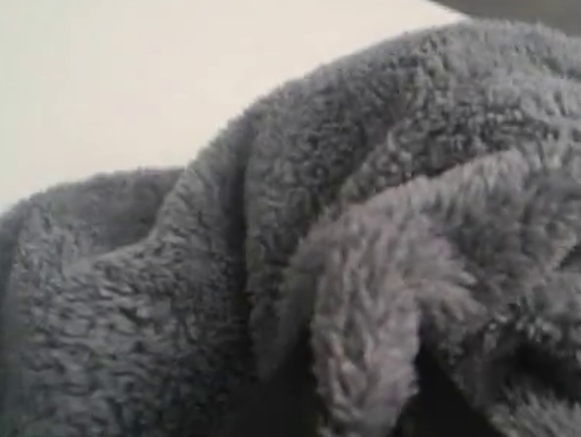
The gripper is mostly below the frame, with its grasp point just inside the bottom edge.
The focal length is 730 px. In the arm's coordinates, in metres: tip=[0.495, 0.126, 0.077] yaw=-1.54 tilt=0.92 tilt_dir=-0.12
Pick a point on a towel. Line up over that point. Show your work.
Towel: at (472, 193)
Spot straight below the gripper: (360, 422)
Offset right in the picture ≈ 0.012 m
Offset up in the picture ≈ 0.030 m
Picture right, in the arm's axes = (cos(yaw), sin(yaw)) = (cos(-1.54), sin(-1.54)) = (0.031, -1.000)
Picture up, in the arm's axes = (-sin(yaw), cos(yaw)) = (1.000, 0.031)
Move = offset right × picture right + offset up × picture up = 0.012 × (0.031, -1.000) + 0.030 × (1.000, 0.031) = (0.030, -0.011) m
Goal = tip + move = (0.495, 0.126) + (0.030, -0.011) = (0.525, 0.115) m
Distance to move = √(0.030² + (-0.011)²) = 0.032 m
Lined up before the move (within 0.02 m)? 0.032 ≥ 0.02, so no
